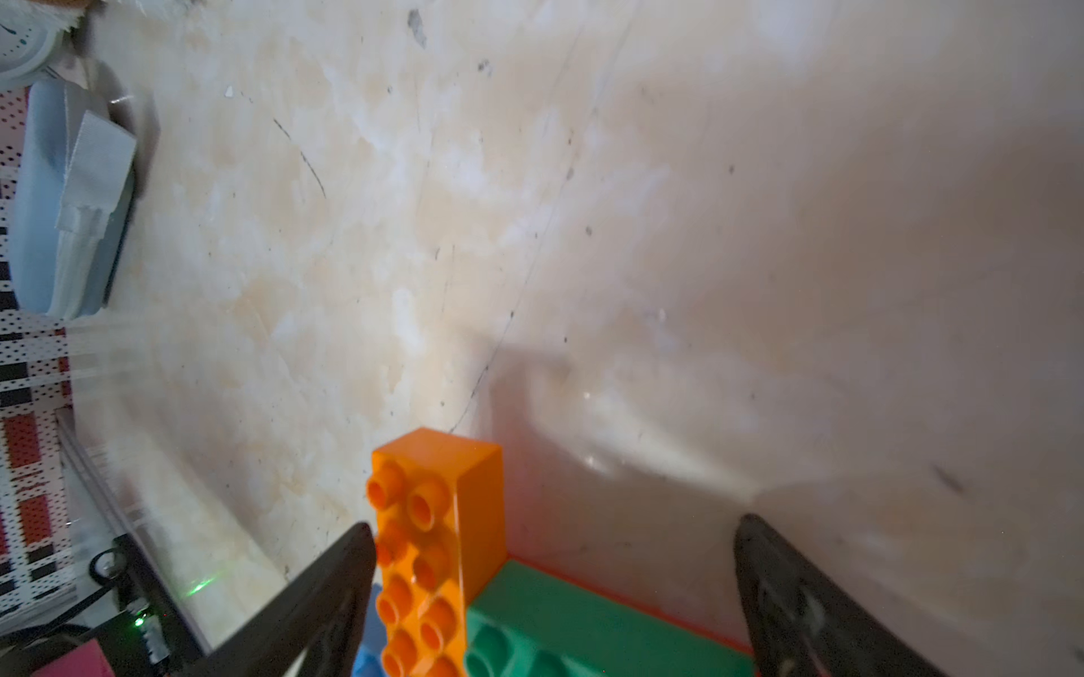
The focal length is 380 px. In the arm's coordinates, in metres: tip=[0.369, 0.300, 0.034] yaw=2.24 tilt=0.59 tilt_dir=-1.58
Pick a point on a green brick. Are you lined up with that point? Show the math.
Green brick: pixel (575, 621)
Where the gripper would land: (587, 498)
Offset right in the image ≈ 0.007 m (as if seen from straight overhead; perspective puts the point's pixel left of the landing spot)
Offset up in the image ≈ -0.019 m
Image right, in the arm's axes = (cos(yaw), sin(yaw)) = (cos(2.24), sin(2.24)) = (-0.620, 0.784)
Image up, in the arm's axes = (-sin(yaw), cos(yaw)) = (-0.784, -0.620)
Move = offset right · image right + offset up · image up = 0.007 · (-0.620, 0.784) + (-0.019) · (-0.784, -0.620) = (0.011, 0.017) m
Target = tip + move = (0.369, 0.300) + (0.011, 0.017) = (0.380, 0.317) m
Length of the move = √(0.011² + 0.017²) = 0.02025 m
Lined up (within 0.02 m)? 0.02025 ≥ 0.02, so no
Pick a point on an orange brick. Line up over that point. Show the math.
Orange brick: pixel (435, 556)
Where the gripper would land: (587, 498)
Offset right in the image ≈ -0.025 m
Offset up in the image ≈ -0.003 m
Image right, in the arm's axes = (cos(yaw), sin(yaw)) = (cos(2.24), sin(2.24)) = (-0.620, 0.784)
Image up, in the arm's axes = (-sin(yaw), cos(yaw)) = (-0.784, -0.620)
Move = offset right · image right + offset up · image up = -0.025 · (-0.620, 0.784) + (-0.003) · (-0.784, -0.620) = (0.018, -0.018) m
Target = tip + move = (0.369, 0.300) + (0.018, -0.018) = (0.387, 0.282) m
Length of the move = √(0.018² + (-0.018)²) = 0.025 m
Lined up before moving (within 0.02 m)? 0.025 ≥ 0.02, so no
